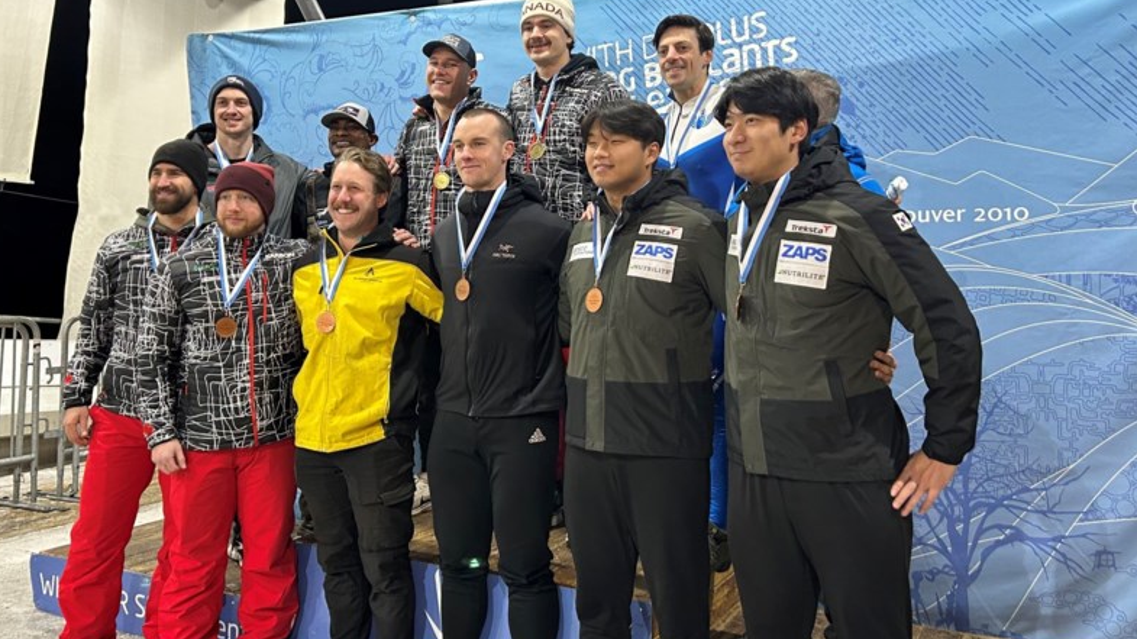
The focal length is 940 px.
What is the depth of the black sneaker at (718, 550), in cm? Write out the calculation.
Edge pixels: (714, 525), (719, 572)
Physical span across the view ~ 15.1 cm
Span in the image = sqrt((719 - 714)**2 + (572 - 525)**2) = 47 px
Depth = focal length * physical span / span in the image = 940 * 15.1 / 47 = 302.0 cm
